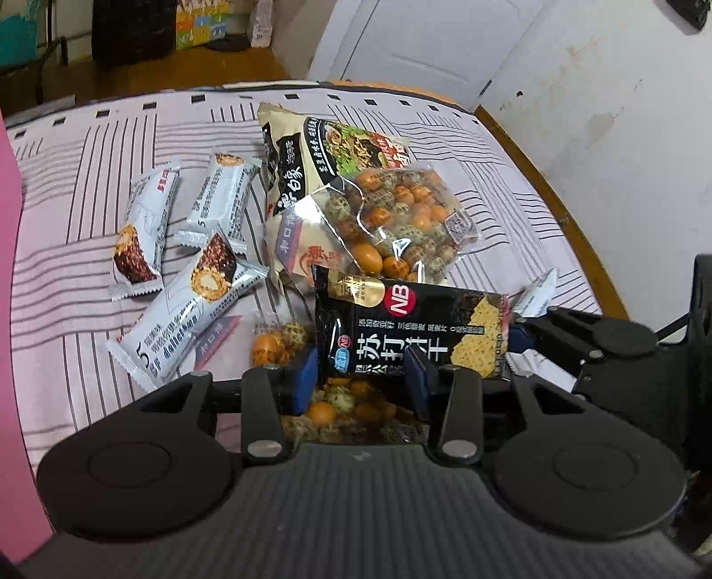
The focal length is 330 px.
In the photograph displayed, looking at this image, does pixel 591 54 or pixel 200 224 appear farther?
pixel 591 54

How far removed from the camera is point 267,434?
2.54 inches

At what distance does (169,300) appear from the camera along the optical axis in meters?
0.161

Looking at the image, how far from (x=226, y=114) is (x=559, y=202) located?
5.077 feet

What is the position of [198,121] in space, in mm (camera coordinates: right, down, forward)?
(-159, -151, 276)

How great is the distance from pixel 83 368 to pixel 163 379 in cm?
5.8

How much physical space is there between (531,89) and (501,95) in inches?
7.60

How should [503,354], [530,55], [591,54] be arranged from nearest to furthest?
[503,354] → [591,54] → [530,55]

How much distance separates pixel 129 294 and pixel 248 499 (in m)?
0.180

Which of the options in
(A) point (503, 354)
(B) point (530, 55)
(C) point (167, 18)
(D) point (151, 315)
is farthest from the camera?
(B) point (530, 55)

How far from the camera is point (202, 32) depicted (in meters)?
1.086

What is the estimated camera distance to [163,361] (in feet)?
0.502

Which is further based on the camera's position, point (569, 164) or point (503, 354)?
point (569, 164)

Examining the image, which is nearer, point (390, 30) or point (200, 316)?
point (200, 316)

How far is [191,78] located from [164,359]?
1291mm

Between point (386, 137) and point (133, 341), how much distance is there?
258mm

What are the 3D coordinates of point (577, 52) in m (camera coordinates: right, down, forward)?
(1.015, -1.031, 1.029)

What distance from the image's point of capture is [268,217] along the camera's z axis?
212 mm

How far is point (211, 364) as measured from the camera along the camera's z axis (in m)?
0.176

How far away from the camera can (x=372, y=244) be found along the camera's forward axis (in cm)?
19.8

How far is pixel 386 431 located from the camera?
0.159 meters

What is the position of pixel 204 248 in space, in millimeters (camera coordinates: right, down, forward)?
(-91, -15, 181)

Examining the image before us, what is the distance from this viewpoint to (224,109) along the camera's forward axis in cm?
29.9
